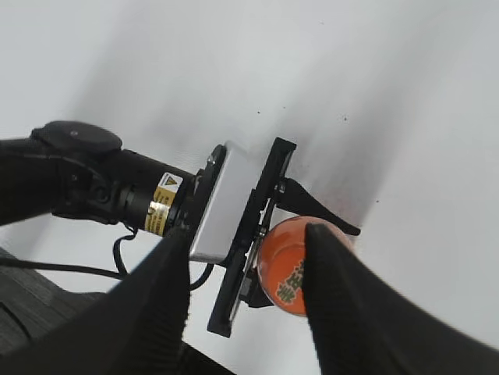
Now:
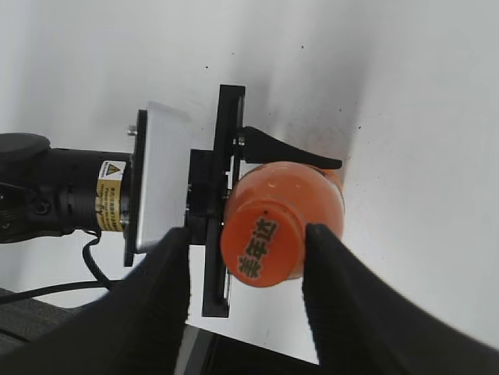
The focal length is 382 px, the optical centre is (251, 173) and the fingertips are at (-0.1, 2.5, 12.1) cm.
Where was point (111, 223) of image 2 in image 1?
[155, 225]
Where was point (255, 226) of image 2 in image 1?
[299, 264]
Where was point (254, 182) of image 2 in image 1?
[292, 228]
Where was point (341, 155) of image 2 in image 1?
[356, 221]
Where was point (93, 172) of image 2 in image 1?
[155, 179]
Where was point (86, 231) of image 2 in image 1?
[127, 226]
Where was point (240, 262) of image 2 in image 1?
[279, 288]
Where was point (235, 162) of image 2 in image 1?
[269, 204]
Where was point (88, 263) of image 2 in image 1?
[115, 255]
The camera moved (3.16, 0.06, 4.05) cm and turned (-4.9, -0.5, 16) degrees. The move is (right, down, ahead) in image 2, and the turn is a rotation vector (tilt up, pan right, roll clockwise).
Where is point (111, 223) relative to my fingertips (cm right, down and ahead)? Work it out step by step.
Same point in image 1: (155, 225)
Lens distortion: small
With the camera's turn undone = (155, 225) rotated by (4.9, 0.5, -16) degrees = (173, 216)
Shift in x = 173 - 111 = 62 px
Pixels from centre = 173 - 251 = -78 px
Depth = (focal length * move right - pixels from centre * move ahead) / shift = (382 * 3.16 - (-78) * 4.05) / 62 = (1207.12 - (-315.9)) / 62 = 1523.02 / 62 = 24.6 cm
Right of the camera = (x - centre x) * depth / focal length = (111 - 251) * 24.6 / 382 = -9.0 cm
Down from the camera = (y - centre y) * depth / focal length = (223 - 173) * 24.6 / 382 = 3.2 cm
Offset = (right, down, depth) - fingertips = (-9.0, 3.2, 24.6) - (-0.1, 2.5, 12.1) = (-8.9, 0.7, 12.5) cm
Between the fingers? no
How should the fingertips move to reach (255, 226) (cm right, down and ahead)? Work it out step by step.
Same point in image 1: (299, 264)
Lens distortion: small
With the camera's turn undone = (299, 264) rotated by (4.9, 0.5, -16) degrees = (320, 214)
Shift in x = 320 - 255 = 65 px
Pixels from centre = 320 - 251 = 69 px
Depth = (focal length * move right - pixels from centre * move ahead) / shift = (382 * 3.16 - 69 * 4.05) / 65 = (1207.12 - 279.45) / 65 = 927.67 / 65 = 14.3 cm
Right of the camera = (x - centre x) * depth / focal length = (255 - 251) * 14.3 / 382 = 0.1 cm
Down from the camera = (y - centre y) * depth / focal length = (226 - 173) * 14.3 / 382 = 2.0 cm
Offset = (right, down, depth) - fingertips = (0.1, 2.0, 14.3) - (-0.1, 2.5, 12.1) = (0.2, -0.5, 2.2) cm
Between the fingers? no
